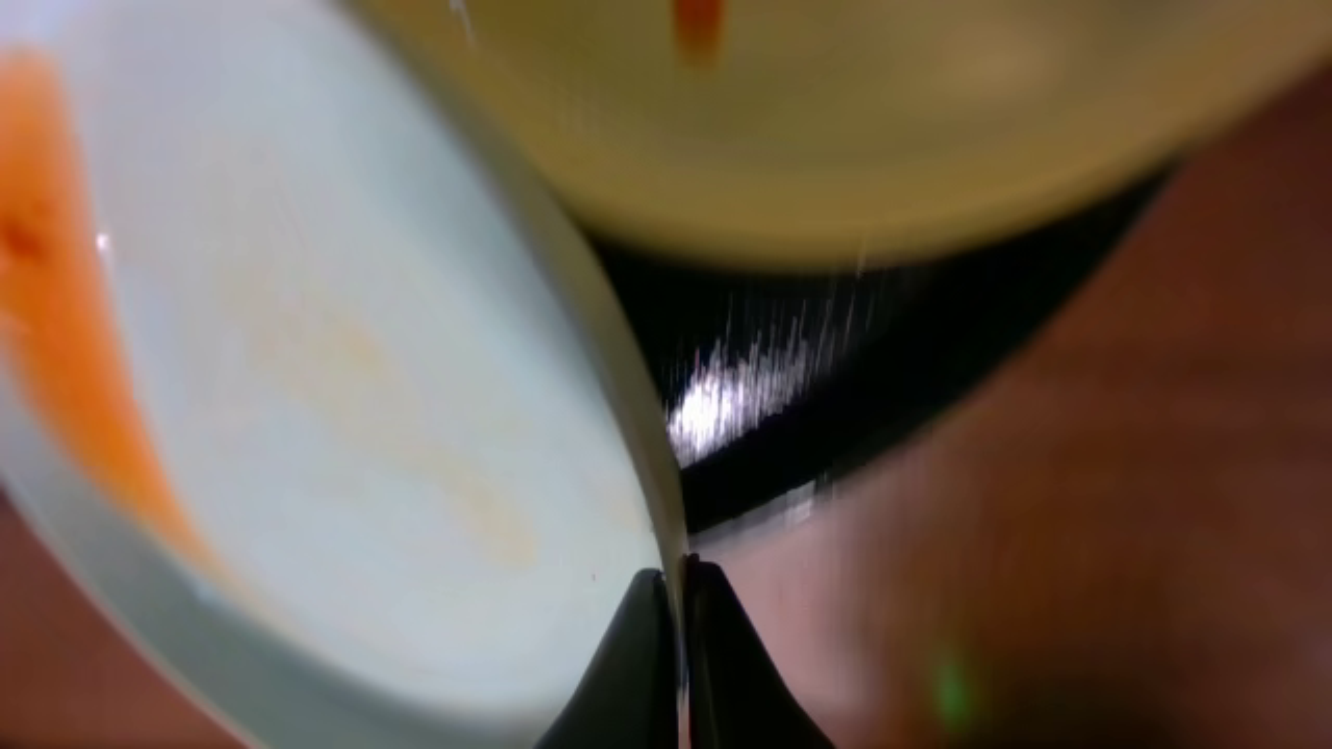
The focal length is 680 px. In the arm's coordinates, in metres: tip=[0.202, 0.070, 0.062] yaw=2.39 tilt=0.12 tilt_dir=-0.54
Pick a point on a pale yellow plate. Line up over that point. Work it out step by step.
Pale yellow plate: at (885, 127)
Where the gripper would land: (698, 385)
Error right in the picture ≈ 0.034 m
Error up in the picture ≈ 0.059 m
Picture right, in the arm's axes = (cos(yaw), sin(yaw)) = (cos(2.39), sin(2.39)) = (-0.731, 0.683)
Picture up, in the arm's axes = (-sin(yaw), cos(yaw)) = (-0.683, -0.731)
Move = error right × picture right + error up × picture up = 0.034 × (-0.731, 0.683) + 0.059 × (-0.683, -0.731) = (-0.065, -0.020) m
Target = tip + move = (0.202, 0.070) + (-0.065, -0.020) = (0.137, 0.050) m
Length of the move = √((-0.065)² + (-0.020)²) = 0.068 m
Lined up already (within 0.02 m)? 0.068 ≥ 0.02, so no
